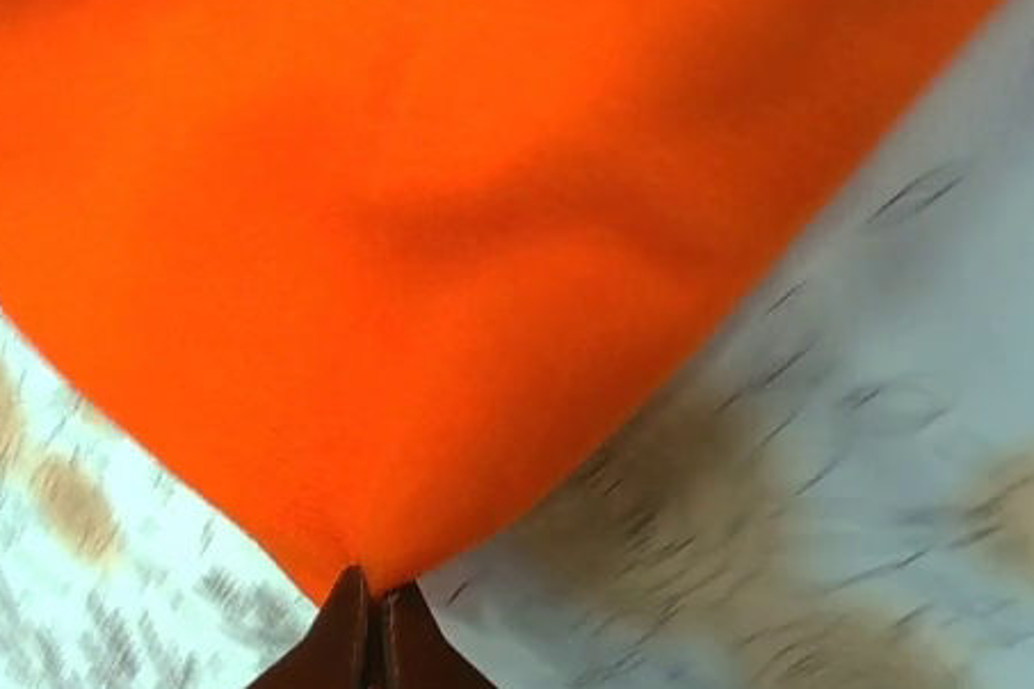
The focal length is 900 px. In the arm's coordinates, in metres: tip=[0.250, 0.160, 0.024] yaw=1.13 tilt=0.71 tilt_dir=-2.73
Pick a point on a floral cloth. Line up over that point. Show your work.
Floral cloth: pixel (845, 539)
Spot straight below the gripper: (422, 550)
Error right in the picture ≈ 0.066 m
Error up in the picture ≈ 0.022 m
Picture right, in the arm's axes = (cos(yaw), sin(yaw)) = (cos(1.13), sin(1.13)) = (0.427, 0.904)
Picture up, in the arm's axes = (-sin(yaw), cos(yaw)) = (-0.904, 0.427)
Move = error right * picture right + error up * picture up = 0.066 * (0.427, 0.904) + 0.022 * (-0.904, 0.427) = (0.008, 0.069) m
New position = tip + move = (0.250, 0.160) + (0.008, 0.069) = (0.258, 0.229) m
Distance to move = sqrt(0.008^2 + 0.069^2) = 0.069 m
Lined up before the move (within 0.02 m)? 0.069 >= 0.02, so no
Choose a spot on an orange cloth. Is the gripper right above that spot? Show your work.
Orange cloth: pixel (368, 199)
Spot straight below the gripper: (422, 550)
Error right in the picture ≈ -0.008 m
Error up in the picture ≈ 0.061 m
Picture right, in the arm's axes = (cos(yaw), sin(yaw)) = (cos(1.13), sin(1.13)) = (0.427, 0.904)
Picture up, in the arm's axes = (-sin(yaw), cos(yaw)) = (-0.904, 0.427)
Move = error right * picture right + error up * picture up = -0.008 * (0.427, 0.904) + 0.061 * (-0.904, 0.427) = (-0.059, 0.019) m
New position = tip + move = (0.250, 0.160) + (-0.059, 0.019) = (0.191, 0.179) m
Distance to move = sqrt((-0.059)^2 + 0.019^2) = 0.062 m
Lined up (within 0.02 m)? 0.062 >= 0.02, so no
